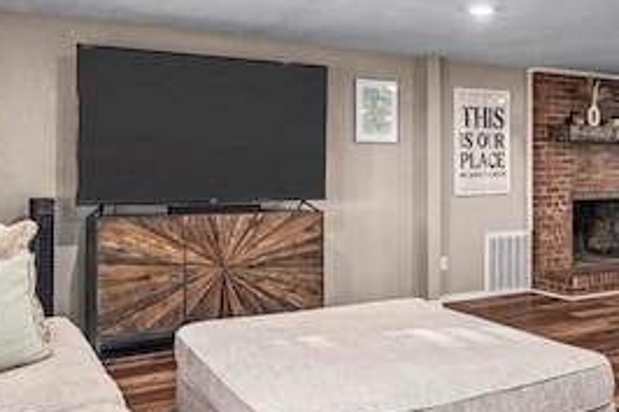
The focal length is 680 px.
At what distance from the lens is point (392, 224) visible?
5.78 metres

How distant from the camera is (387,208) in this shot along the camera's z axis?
5.74m

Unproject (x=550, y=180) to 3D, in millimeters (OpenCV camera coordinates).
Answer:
(2350, -252, 6423)

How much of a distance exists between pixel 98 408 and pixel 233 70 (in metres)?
3.07

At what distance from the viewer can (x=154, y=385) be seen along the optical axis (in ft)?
12.6

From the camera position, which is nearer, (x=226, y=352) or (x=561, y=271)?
(x=226, y=352)

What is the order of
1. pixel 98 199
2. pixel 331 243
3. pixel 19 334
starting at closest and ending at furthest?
1. pixel 19 334
2. pixel 98 199
3. pixel 331 243

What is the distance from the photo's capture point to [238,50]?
5.04 meters

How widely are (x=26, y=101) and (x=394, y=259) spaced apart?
3049 millimetres

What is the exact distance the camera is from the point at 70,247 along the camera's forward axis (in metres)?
4.69

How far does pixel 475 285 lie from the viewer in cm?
615

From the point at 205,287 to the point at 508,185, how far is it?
3097mm

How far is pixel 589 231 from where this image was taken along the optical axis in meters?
7.13

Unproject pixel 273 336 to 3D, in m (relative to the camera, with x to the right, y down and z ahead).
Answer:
(-0.14, 0.53, 2.89)

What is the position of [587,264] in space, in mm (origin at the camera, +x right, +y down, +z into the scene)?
(2764, 571, 6572)

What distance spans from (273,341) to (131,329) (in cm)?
185

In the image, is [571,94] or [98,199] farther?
[571,94]

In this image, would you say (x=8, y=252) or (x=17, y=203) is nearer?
(x=8, y=252)

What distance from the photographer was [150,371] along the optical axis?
4.11 m

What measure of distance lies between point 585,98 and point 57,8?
16.1 feet

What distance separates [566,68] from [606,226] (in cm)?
186

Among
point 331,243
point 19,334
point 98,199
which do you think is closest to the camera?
point 19,334

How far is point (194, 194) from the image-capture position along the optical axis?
15.5 ft
